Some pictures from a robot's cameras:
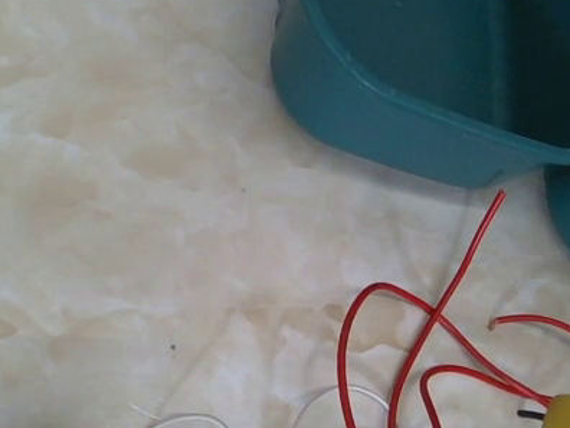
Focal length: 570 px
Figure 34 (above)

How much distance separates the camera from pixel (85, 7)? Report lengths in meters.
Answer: It's 0.248 m away.
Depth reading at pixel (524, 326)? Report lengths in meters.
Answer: 0.282 m or so.
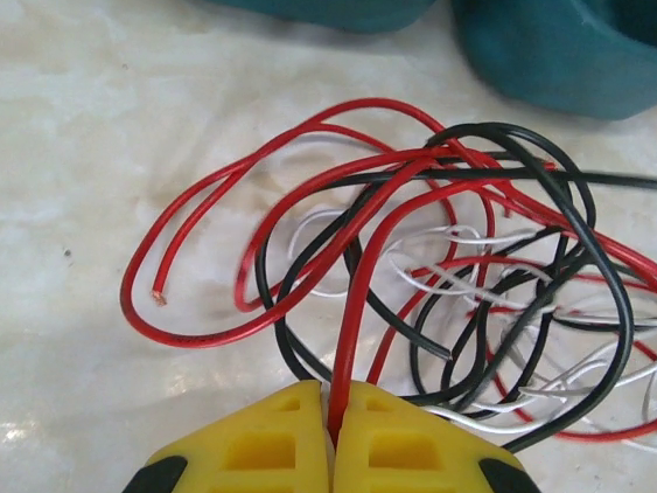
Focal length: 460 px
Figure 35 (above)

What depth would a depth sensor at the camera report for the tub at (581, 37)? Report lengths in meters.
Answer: The depth is 0.194 m.
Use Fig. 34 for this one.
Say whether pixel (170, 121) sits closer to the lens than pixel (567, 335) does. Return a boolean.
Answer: True
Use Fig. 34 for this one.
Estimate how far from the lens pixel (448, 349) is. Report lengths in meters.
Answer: It's about 0.260 m away.
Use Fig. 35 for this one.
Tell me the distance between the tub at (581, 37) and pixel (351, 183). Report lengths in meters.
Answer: approx 0.124 m
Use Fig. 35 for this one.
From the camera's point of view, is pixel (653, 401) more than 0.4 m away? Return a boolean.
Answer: False
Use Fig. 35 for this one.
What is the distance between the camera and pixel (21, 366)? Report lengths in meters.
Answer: It's roughly 0.131 m from the lens.
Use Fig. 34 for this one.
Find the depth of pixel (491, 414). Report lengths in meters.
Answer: It's 0.257 m away.
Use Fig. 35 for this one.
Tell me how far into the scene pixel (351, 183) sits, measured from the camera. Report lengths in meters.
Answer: Roughly 0.164 m.
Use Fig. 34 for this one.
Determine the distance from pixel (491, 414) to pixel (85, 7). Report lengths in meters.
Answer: Roughly 0.257 m in a straight line.
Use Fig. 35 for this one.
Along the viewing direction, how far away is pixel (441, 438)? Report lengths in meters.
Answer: It's about 0.070 m away.
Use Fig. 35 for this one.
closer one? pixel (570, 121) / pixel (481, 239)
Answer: pixel (481, 239)
